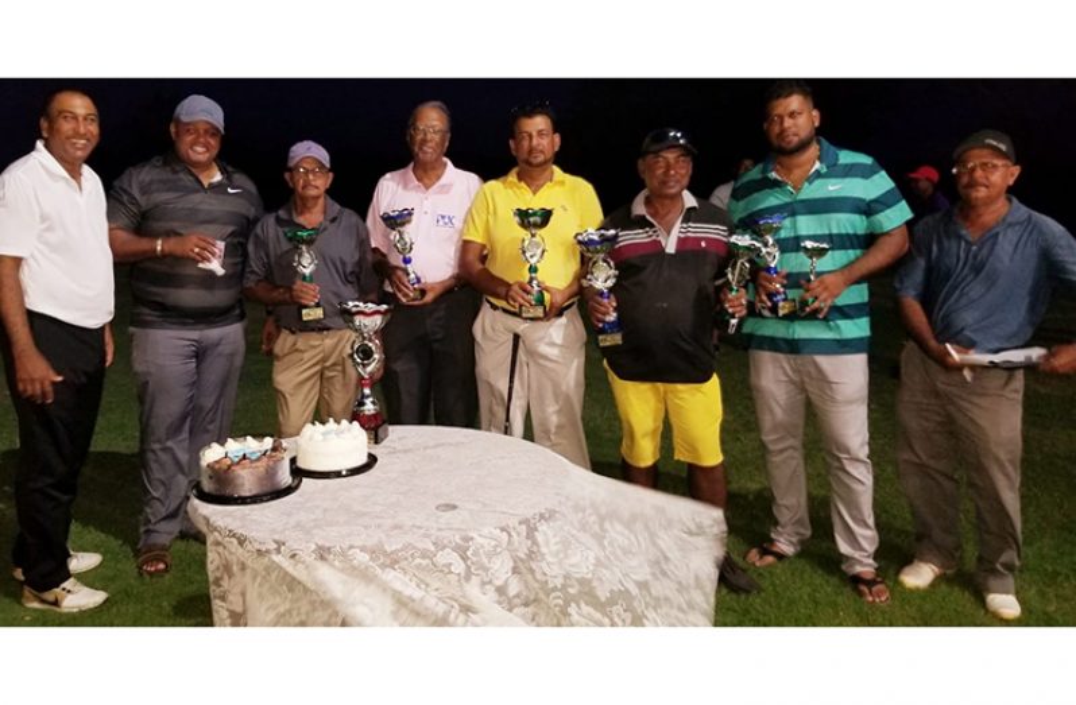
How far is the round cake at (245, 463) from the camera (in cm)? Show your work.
Opposite edges: (199, 469), (291, 465)
Real size ≈ 30.0 cm
Size in pixels = √((291 − 199)² + (469 − 465)²) = 92 px
Focal length ≈ 870 px
Distance from the camera = focal length × real size / size in pixels = 870 × 30.0 / 92 = 283.7 cm
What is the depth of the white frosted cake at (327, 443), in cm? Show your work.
Opposite edges: (295, 445), (369, 445)
Real size ≈ 25.9 cm
Size in pixels = 369 − 295 = 74 px
Distance from the camera = focal length × real size / size in pixels = 870 × 25.9 / 74 = 304.5 cm
